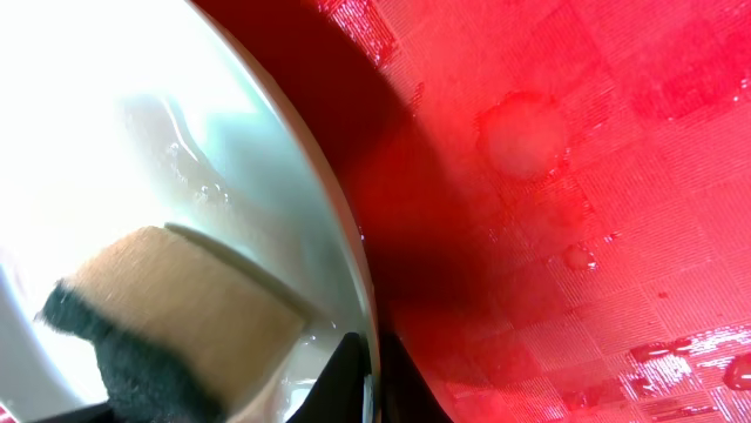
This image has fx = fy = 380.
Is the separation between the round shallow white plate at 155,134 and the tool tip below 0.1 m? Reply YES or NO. YES
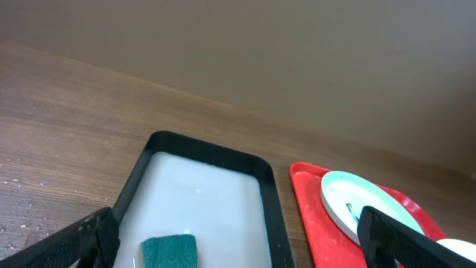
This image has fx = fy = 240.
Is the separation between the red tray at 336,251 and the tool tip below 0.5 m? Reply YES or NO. YES
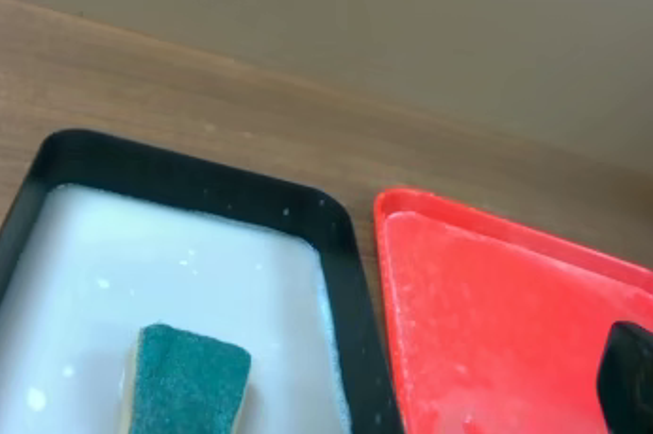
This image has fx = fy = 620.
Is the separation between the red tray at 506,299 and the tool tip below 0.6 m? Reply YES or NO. YES
